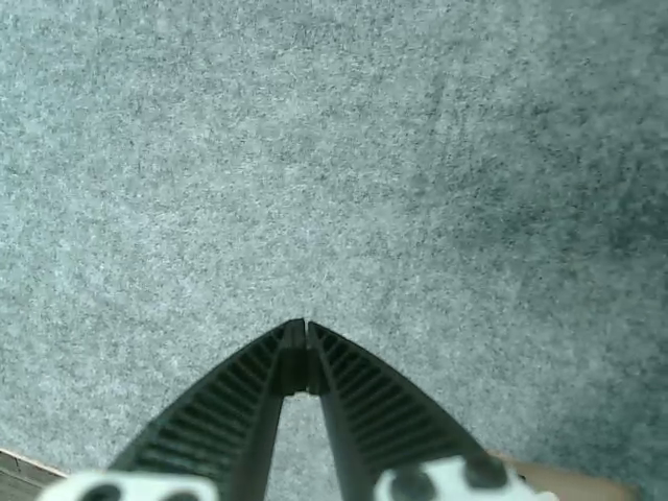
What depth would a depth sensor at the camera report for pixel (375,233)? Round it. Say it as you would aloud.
Nine inches.
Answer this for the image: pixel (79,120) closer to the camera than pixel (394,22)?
No.
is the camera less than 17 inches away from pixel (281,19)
Yes.
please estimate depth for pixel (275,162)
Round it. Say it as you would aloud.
Nine inches.
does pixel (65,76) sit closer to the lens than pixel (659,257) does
No.
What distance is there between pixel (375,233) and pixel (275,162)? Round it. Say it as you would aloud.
Two inches.
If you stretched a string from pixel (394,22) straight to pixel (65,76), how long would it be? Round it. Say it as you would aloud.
Seven inches.
